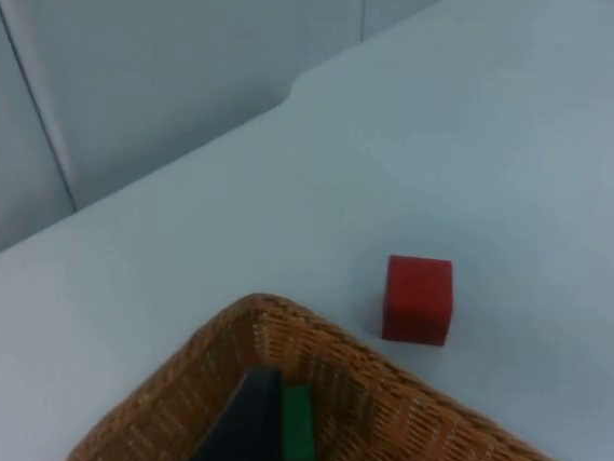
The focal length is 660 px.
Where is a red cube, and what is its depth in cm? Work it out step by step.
Location: (417, 298)
Edge pixels: (414, 342), (423, 258)
Size in pixels = √((423 - 414)² + (342 - 258)²) = 84 px
Physical size ≈ 6.7 cm
Distance from the camera = focal length × physical size / size in pixels = 660 × 6.7 / 84 = 52.6 cm
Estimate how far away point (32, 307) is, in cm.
56.0
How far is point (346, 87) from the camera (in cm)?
77.5
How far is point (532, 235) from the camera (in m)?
0.605
